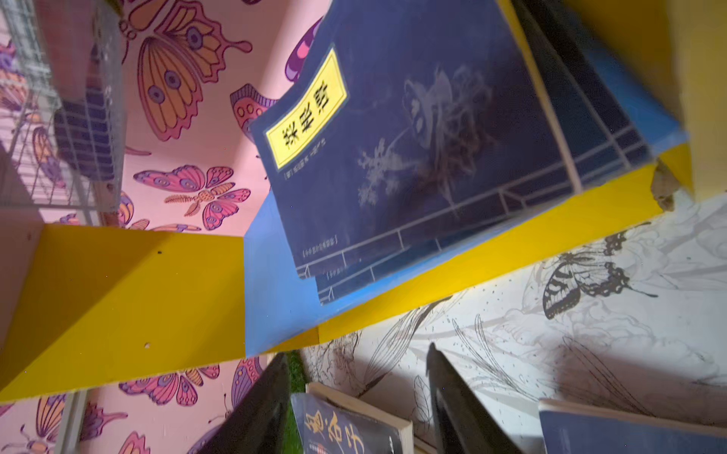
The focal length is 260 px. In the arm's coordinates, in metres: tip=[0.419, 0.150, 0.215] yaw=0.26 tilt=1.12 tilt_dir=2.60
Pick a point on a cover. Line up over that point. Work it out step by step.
Cover: at (407, 144)
Where the gripper would land: (560, 322)
Error right in the picture ≈ 0.013 m (measured in the arm's xy plane; from this camera angle, the point appears left of the landing spot)
Error up in the picture ≈ 0.087 m
Picture right, in the arm's axes = (cos(yaw), sin(yaw)) = (cos(0.26), sin(0.26)) = (0.966, 0.257)
Picture up, in the arm's axes = (-sin(yaw), cos(yaw)) = (-0.257, 0.966)
Move = error right * picture right + error up * picture up = 0.013 * (0.966, 0.257) + 0.087 * (-0.257, 0.966) = (-0.010, 0.087) m
Target = tip + move = (0.419, 0.150) + (-0.010, 0.087) = (0.409, 0.237) m
Distance to move = sqrt((-0.010)^2 + 0.087^2) = 0.088 m
Already lined up (within 0.02 m)? 0.088 >= 0.02, so no
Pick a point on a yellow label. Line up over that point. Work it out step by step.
Yellow label: at (291, 134)
Where the gripper would land: (560, 322)
Error right in the picture ≈ -0.080 m
Error up in the picture ≈ 0.130 m
Picture right, in the arm's axes = (cos(yaw), sin(yaw)) = (cos(0.26), sin(0.26)) = (0.966, 0.257)
Picture up, in the arm's axes = (-sin(yaw), cos(yaw)) = (-0.257, 0.966)
Move = error right * picture right + error up * picture up = -0.080 * (0.966, 0.257) + 0.130 * (-0.257, 0.966) = (-0.111, 0.105) m
Target = tip + move = (0.419, 0.150) + (-0.111, 0.105) = (0.308, 0.255) m
Distance to move = sqrt((-0.111)^2 + 0.105^2) = 0.153 m
Already lined up (within 0.02 m)? 0.153 >= 0.02, so no
